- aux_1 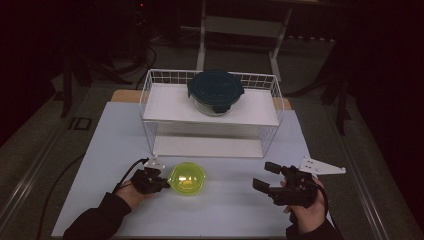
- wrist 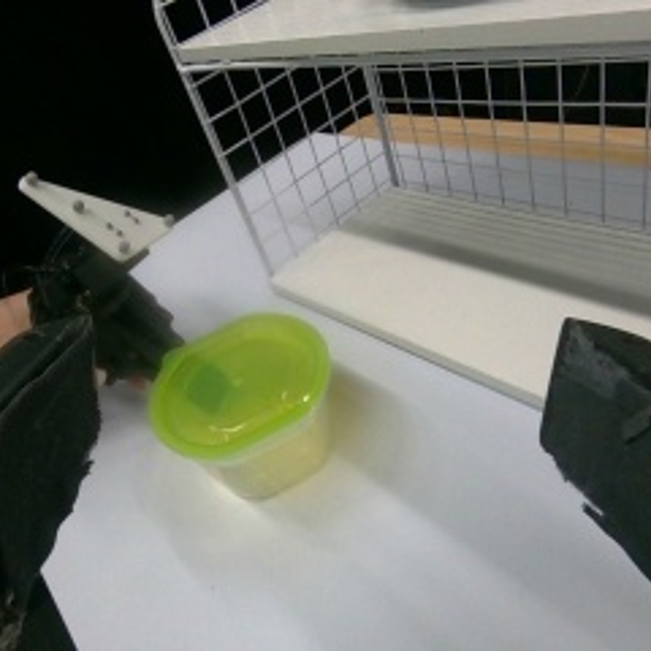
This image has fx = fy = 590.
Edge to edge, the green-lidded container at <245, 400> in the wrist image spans ten centimetres.
